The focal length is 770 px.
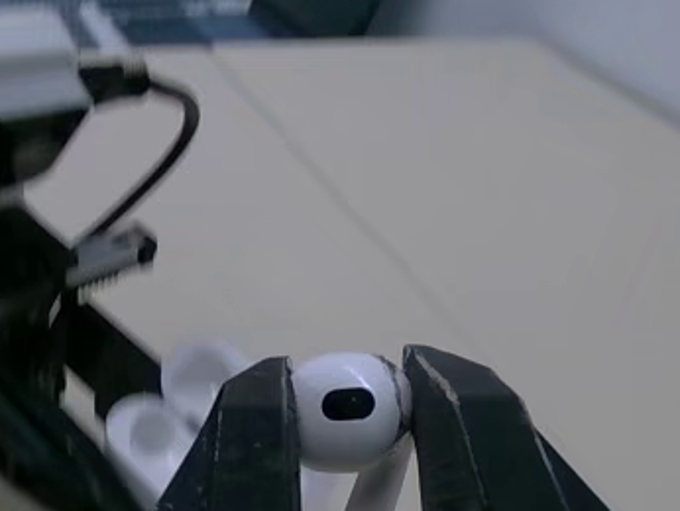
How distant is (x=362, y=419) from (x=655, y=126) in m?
0.763

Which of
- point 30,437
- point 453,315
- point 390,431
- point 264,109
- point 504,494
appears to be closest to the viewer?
point 504,494

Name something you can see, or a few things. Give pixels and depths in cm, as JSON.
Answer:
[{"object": "earbud", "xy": [350, 413], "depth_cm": 9.4}]

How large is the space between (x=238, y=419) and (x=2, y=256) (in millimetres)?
151

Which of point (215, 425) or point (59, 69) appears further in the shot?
point (59, 69)

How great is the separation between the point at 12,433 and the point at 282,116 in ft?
1.626

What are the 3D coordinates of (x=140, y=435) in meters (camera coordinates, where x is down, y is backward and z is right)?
(0.043, -0.179, -0.048)

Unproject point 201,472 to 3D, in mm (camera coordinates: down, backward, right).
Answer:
(21, -72, -13)

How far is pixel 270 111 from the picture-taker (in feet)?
2.145

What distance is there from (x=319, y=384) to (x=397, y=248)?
1.352 ft

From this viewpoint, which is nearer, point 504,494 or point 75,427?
point 504,494

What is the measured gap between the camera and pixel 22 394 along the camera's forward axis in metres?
0.185

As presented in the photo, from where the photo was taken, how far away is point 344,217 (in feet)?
1.715

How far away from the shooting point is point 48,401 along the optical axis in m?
0.185

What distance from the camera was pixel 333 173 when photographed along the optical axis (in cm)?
57.4

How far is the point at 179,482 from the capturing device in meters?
0.071

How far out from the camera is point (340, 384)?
3.75 inches

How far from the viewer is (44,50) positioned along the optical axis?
0.594ft
